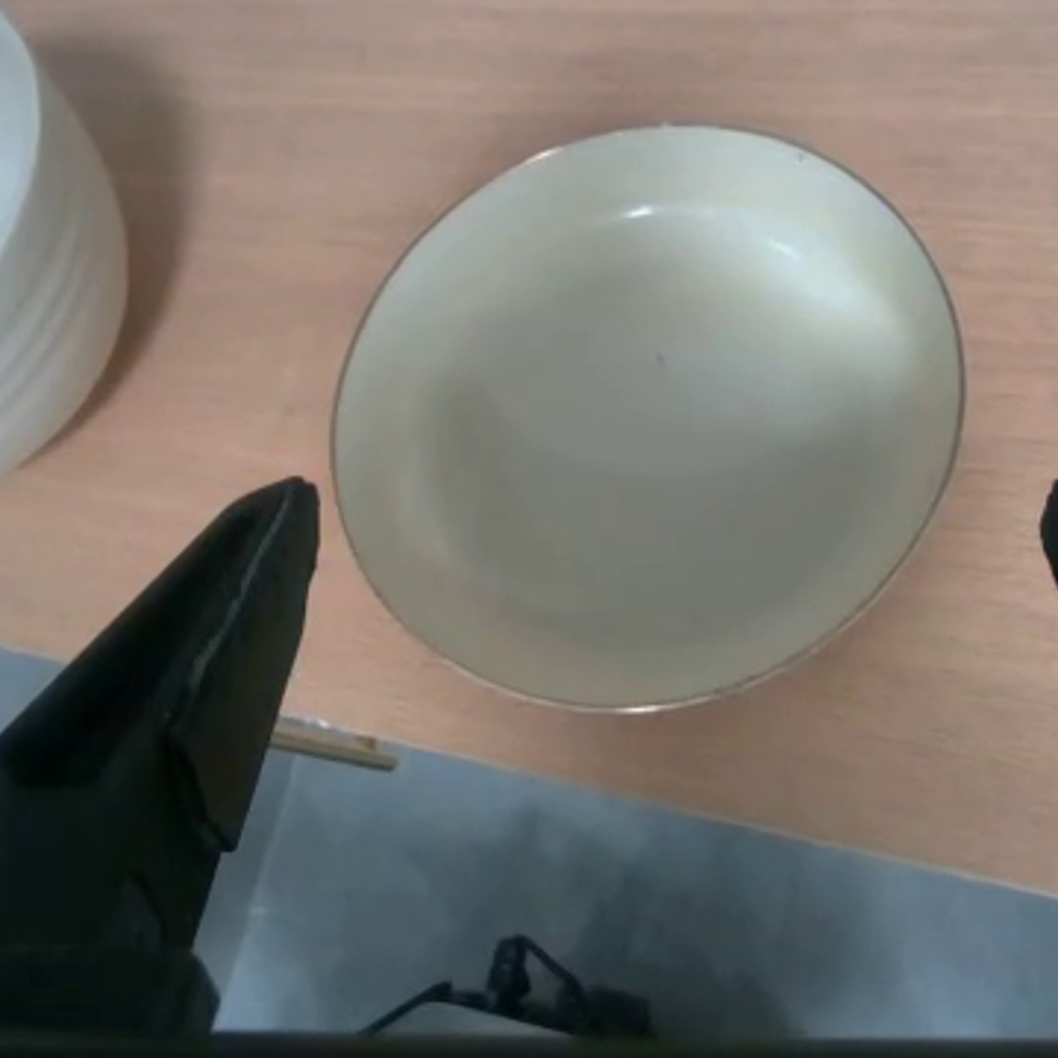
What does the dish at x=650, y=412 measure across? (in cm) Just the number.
14.7
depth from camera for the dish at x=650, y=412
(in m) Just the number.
0.229
